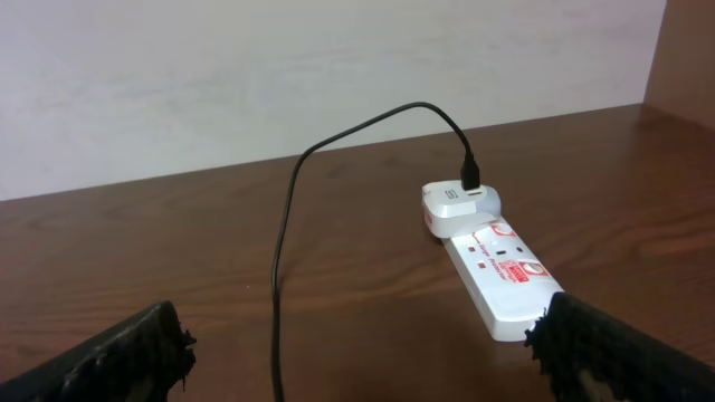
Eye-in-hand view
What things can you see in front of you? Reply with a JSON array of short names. ["brown wooden surface", "white power strip", "white plug-in adapter", "black cable", "pale wall", "black gripper fingers"]
What is the separation between the fingertips and the socket at column 503, row 268 (millimeters)? roughly 238 millimeters
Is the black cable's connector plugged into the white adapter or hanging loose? The connector is plugged into the white adapter.
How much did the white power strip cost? Can't tell from the photo.
